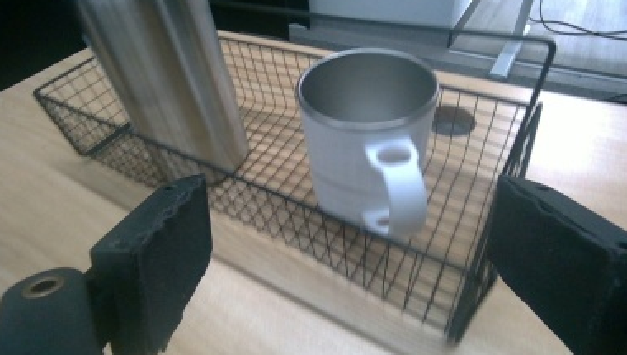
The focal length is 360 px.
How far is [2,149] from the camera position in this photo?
1.288 feet

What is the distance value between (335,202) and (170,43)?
0.496 feet

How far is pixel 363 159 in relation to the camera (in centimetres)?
20.0

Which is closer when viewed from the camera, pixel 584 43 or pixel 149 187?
pixel 149 187

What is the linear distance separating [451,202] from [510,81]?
1439 millimetres

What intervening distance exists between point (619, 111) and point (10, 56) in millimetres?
1303

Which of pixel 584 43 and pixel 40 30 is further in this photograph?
pixel 584 43

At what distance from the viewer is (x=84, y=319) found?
51 mm

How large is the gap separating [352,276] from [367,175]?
7.7cm

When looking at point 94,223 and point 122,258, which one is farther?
point 94,223

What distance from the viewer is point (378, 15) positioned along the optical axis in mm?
1776

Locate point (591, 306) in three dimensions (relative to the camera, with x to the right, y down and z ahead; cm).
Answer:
(5.1, 2.4, 6.5)

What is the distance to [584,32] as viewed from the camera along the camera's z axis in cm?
166.7

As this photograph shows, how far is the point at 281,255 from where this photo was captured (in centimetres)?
26.1

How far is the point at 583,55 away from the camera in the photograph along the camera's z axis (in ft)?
5.025

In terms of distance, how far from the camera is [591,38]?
5.301 ft

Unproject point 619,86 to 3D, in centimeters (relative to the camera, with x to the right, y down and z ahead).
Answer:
(118.5, -35.2, 136.0)

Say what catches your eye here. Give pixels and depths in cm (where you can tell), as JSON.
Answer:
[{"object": "mug", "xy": [365, 131], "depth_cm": 18.8}, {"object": "tumbler", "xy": [167, 75], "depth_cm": 24.6}, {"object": "basket", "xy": [84, 131]}]
